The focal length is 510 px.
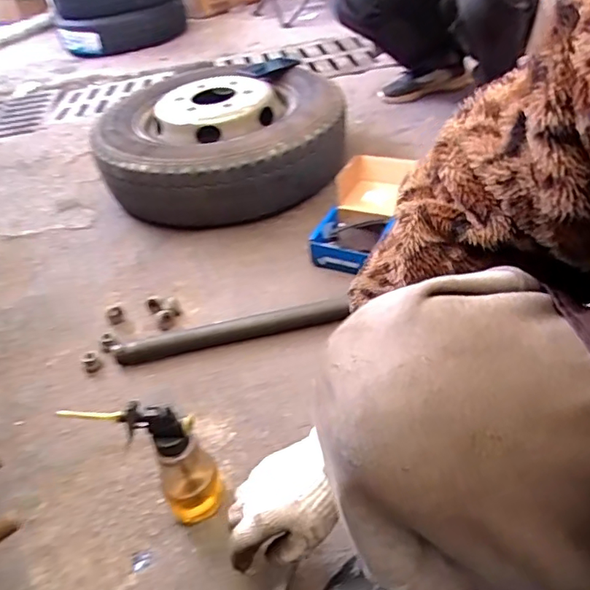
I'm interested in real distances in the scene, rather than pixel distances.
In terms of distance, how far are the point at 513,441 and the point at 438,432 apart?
0.032 meters

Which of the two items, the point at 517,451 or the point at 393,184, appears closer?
the point at 517,451

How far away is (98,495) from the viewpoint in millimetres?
644

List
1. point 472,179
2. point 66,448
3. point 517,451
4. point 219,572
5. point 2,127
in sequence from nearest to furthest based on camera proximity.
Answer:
point 517,451 → point 472,179 → point 219,572 → point 66,448 → point 2,127

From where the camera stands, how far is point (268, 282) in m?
0.955

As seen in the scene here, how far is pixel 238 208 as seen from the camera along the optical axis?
3.520ft

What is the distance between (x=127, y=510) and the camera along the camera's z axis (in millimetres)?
626

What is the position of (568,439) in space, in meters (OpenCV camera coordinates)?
(0.114, 0.060, 0.222)

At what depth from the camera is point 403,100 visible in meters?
1.506

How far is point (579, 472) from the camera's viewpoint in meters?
0.220

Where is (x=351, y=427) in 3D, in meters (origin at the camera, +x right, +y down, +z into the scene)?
(0.024, 0.058, 0.225)

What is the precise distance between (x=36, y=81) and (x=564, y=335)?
89.31 inches

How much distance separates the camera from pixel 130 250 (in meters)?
1.066

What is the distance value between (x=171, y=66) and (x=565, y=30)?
2048 millimetres

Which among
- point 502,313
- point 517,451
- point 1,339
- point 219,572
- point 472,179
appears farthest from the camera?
point 1,339

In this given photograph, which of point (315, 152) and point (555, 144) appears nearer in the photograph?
point (555, 144)

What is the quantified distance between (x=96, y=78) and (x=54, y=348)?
5.008 ft

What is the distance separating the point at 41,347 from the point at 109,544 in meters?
0.395

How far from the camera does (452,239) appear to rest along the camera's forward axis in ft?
1.103

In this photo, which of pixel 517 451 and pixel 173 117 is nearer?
pixel 517 451

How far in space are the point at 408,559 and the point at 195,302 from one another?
70.6 cm

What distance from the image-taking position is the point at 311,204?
112.3 cm

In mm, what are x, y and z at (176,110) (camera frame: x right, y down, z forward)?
(-273, -426, 1140)
